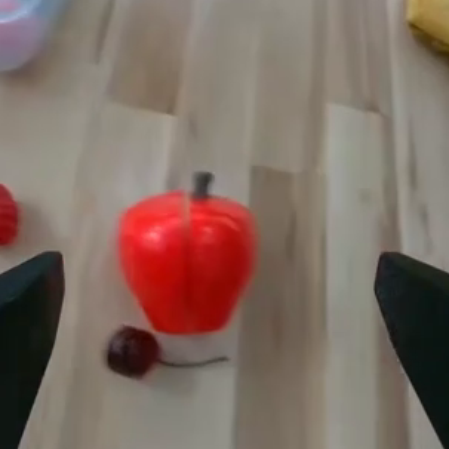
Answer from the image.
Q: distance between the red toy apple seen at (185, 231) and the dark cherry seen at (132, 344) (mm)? about 53 millimeters
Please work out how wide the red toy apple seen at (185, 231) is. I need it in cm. about 5.5 centimeters
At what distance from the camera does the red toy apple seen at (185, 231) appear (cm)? about 18.2 centimeters
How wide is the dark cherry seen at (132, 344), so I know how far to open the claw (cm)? about 2.2 centimeters
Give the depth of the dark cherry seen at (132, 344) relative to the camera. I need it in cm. about 19.5 centimeters
